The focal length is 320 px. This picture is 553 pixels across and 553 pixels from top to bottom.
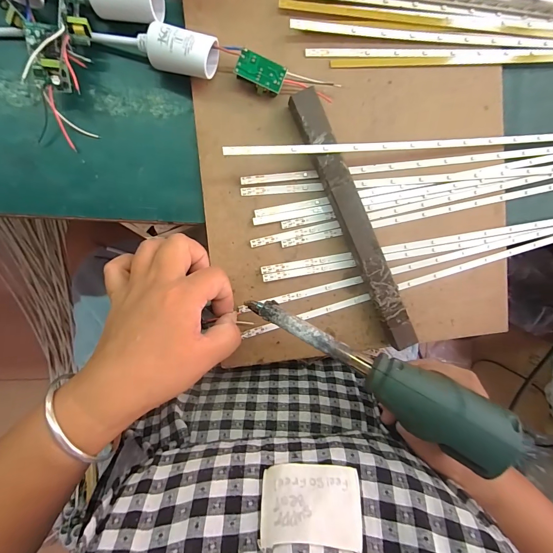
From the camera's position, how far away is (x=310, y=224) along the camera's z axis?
0.262 meters

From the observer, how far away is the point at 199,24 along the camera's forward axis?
23.7 cm

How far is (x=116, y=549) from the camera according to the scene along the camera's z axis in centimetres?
15.8

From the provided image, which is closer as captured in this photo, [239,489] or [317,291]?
[239,489]

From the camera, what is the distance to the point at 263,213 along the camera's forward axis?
25.5 centimetres

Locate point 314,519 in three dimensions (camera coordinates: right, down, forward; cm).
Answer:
(2.0, 12.8, 16.7)

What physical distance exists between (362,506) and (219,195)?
22.7 centimetres

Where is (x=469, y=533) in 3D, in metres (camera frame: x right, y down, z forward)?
(0.106, 0.141, 0.175)

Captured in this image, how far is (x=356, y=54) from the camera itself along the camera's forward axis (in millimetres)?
255

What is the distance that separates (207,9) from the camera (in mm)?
238

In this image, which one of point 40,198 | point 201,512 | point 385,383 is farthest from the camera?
point 40,198

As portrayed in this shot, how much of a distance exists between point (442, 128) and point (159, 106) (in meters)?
0.230

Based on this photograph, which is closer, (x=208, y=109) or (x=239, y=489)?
(x=239, y=489)

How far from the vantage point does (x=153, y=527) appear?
16.7 cm

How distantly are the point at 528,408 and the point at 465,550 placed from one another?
0.947 m

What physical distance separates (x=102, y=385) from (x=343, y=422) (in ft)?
0.626

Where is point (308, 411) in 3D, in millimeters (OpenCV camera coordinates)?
(28, 116, 273)

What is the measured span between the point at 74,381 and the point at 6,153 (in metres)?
0.174

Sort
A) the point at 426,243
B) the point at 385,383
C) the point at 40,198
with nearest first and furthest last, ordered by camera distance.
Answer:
the point at 385,383 < the point at 40,198 < the point at 426,243

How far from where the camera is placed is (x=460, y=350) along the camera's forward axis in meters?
1.070

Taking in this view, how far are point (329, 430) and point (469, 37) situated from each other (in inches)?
13.77

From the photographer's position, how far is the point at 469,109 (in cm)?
27.2

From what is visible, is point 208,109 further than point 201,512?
Yes
